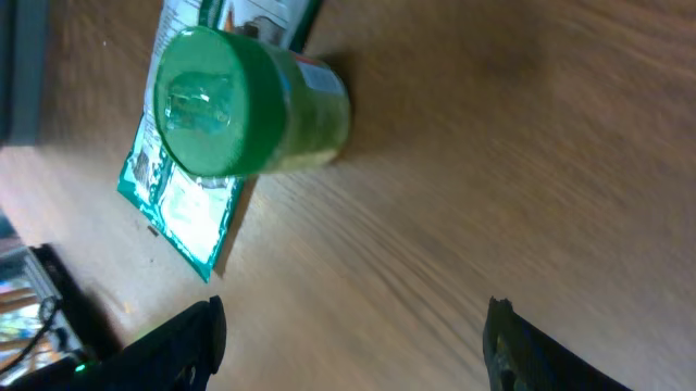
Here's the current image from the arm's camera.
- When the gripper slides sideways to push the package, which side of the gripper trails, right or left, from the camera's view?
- right
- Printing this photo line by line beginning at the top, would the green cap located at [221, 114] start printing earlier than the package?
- yes
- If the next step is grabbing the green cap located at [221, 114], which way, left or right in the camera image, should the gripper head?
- left
